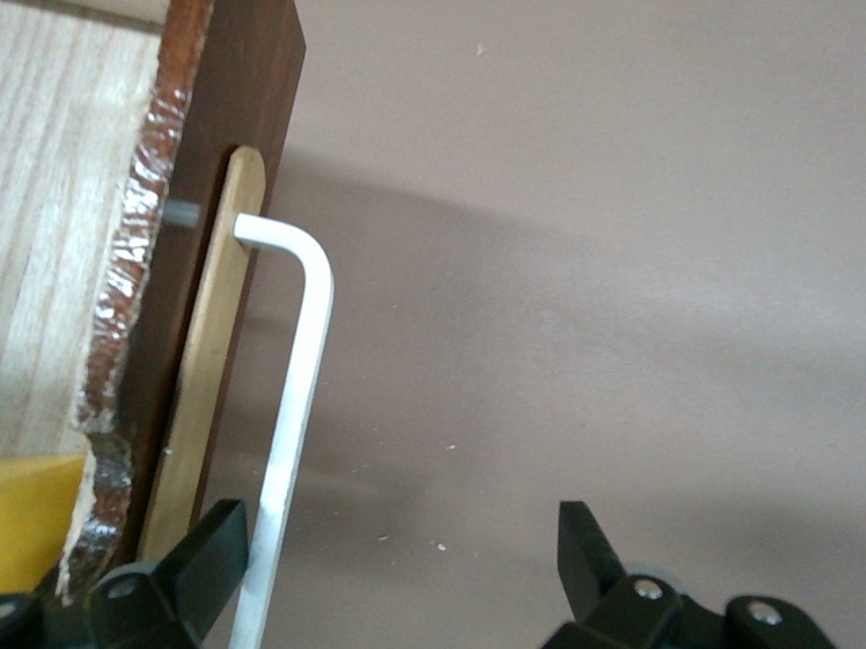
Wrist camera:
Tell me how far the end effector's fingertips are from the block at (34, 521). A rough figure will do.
0.11 meters

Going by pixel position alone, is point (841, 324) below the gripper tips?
no

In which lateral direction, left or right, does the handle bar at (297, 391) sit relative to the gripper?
left

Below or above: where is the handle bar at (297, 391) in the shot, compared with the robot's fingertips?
above

